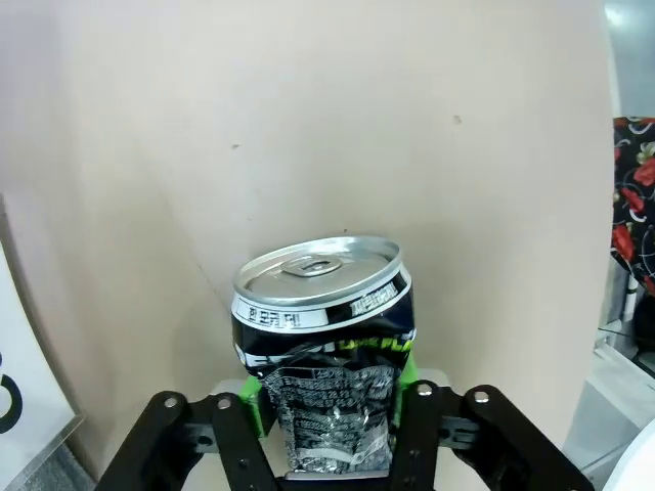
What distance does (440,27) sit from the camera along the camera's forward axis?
0.401 feet

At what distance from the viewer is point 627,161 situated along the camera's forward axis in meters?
0.421

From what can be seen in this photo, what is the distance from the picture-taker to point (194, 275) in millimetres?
140

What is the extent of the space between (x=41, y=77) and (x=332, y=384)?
165 millimetres

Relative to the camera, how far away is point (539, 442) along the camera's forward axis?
74 millimetres

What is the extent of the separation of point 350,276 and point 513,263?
93 millimetres

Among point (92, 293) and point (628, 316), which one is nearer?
point (92, 293)

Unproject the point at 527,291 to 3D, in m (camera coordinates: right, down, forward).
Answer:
(0.095, 0.018, 0.159)

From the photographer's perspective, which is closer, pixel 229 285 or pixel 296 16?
pixel 296 16

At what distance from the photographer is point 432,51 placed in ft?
0.410

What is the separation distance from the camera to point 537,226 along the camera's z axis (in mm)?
150

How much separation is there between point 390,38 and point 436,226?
0.250ft

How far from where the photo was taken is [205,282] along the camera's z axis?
0.142 m

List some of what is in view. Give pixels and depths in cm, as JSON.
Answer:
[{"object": "bare tabletop", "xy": [307, 123], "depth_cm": 12.9}]

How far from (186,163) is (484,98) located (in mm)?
119

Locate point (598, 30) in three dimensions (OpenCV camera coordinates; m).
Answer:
(0.135, -0.112, 0.125)

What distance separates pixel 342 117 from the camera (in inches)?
5.10

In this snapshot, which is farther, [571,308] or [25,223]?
[571,308]
